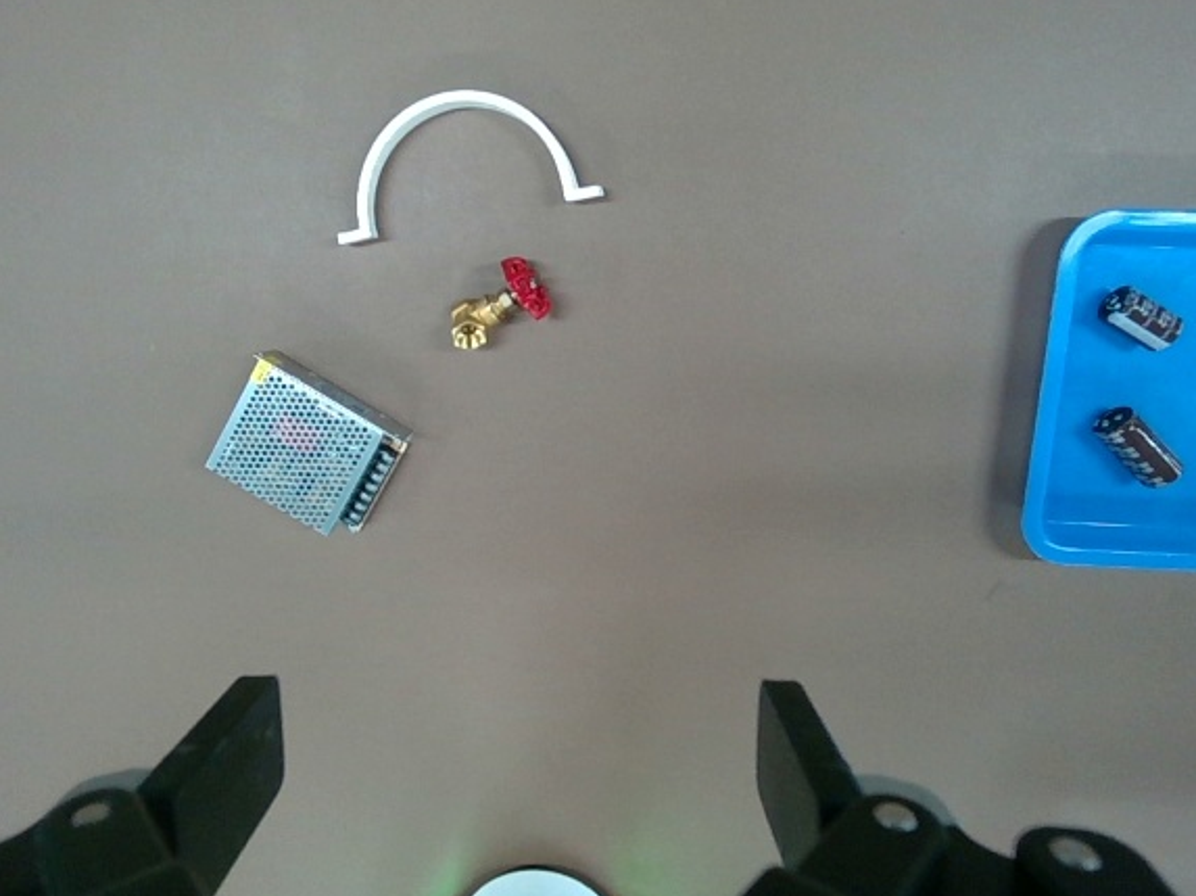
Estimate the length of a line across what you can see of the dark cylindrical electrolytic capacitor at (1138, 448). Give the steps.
Real size ≈ 7.0 cm
Edges: (1107, 413), (1170, 483)
Apparent size = √((1170 − 1107)² + (483 − 413)²) = 94 px
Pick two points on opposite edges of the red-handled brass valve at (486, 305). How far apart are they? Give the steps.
Real size ≈ 7.3 cm
Edges: (453, 321), (540, 281)
Apparent size = √((540 − 453)² + (321 − 281)²) = 96 px
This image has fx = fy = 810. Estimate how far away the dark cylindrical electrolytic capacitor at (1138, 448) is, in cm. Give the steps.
Depth = focal length × real size / apparent size = 810 × 7.0 / 94 = 60.3 cm
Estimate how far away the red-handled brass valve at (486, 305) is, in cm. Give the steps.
Depth = focal length × real size / apparent size = 810 × 7.3 / 96 = 61.6 cm
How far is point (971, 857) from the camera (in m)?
0.104
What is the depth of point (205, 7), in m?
0.596
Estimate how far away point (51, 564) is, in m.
0.684
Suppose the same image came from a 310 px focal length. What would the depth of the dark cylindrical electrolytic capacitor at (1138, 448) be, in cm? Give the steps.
Depth = focal length × real size / apparent size = 310 × 7.0 / 94 = 23.1 cm
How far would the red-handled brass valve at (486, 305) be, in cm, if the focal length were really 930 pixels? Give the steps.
Depth = focal length × real size / apparent size = 930 × 7.3 / 96 = 70.7 cm
